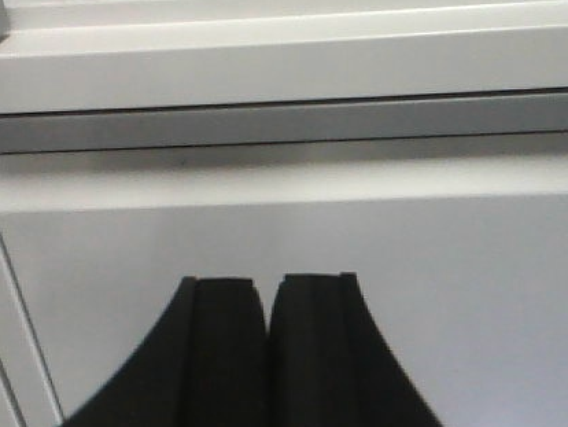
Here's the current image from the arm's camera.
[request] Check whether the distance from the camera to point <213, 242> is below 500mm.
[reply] Yes
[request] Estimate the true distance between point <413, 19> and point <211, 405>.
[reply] 183mm
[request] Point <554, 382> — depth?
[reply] 319mm
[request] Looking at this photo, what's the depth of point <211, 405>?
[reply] 87mm
